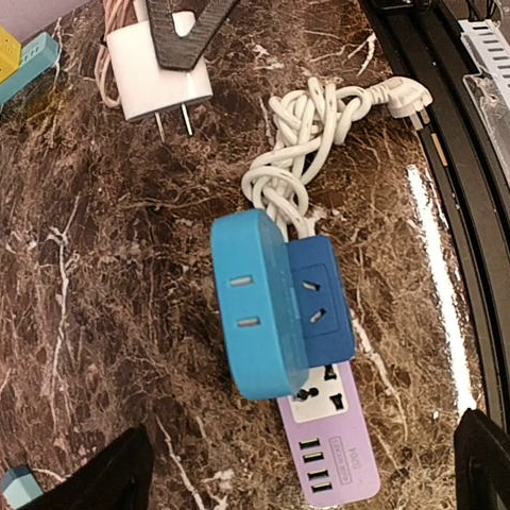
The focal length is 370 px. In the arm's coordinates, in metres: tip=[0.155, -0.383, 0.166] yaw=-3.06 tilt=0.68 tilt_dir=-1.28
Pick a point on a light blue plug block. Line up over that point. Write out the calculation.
Light blue plug block: pixel (254, 282)
Where the gripper would land: (323, 393)
Gap right in the picture ≈ -0.010 m
Gap up in the picture ≈ 0.050 m
Picture right, in the arm's axes = (cos(yaw), sin(yaw)) = (cos(-3.06), sin(-3.06)) = (-0.997, -0.082)
Picture up, in the arm's axes = (-sin(yaw), cos(yaw)) = (0.082, -0.997)
Move = gap right × picture right + gap up × picture up = -0.010 × (-0.997, -0.082) + 0.050 × (0.082, -0.997) = (0.014, -0.049) m
Goal = tip + move = (0.155, -0.383) + (0.014, -0.049) = (0.169, -0.432) m
Distance to move = √(0.014² + (-0.049)²) = 0.051 m
Lined up before moving (within 0.02 m)? 0.051 ≥ 0.02, so no
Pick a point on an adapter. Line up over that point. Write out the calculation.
Adapter: pixel (327, 435)
Where the gripper would land: (323, 393)
Gap right in the picture ≈ 0.003 m
Gap up in the picture ≈ -0.026 m
Picture right, in the arm's axes = (cos(yaw), sin(yaw)) = (cos(-3.06), sin(-3.06)) = (-0.997, -0.082)
Picture up, in the arm's axes = (-sin(yaw), cos(yaw)) = (0.082, -0.997)
Move = gap right × picture right + gap up × picture up = 0.003 × (-0.997, -0.082) + (-0.026) × (0.082, -0.997) = (-0.005, 0.026) m
Goal = tip + move = (0.155, -0.383) + (-0.005, 0.026) = (0.150, -0.357) m
Distance to move = √((-0.005)² + 0.026²) = 0.026 m
Lined up before moving (within 0.02 m)? 0.026 ≥ 0.02, so no
